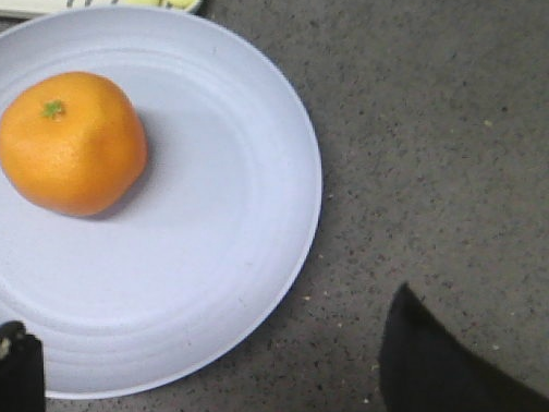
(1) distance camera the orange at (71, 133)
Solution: about 25.0 cm
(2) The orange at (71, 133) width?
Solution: about 7.1 cm
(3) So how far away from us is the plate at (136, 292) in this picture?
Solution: about 27.9 cm
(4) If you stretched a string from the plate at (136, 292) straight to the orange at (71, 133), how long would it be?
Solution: about 8.8 cm
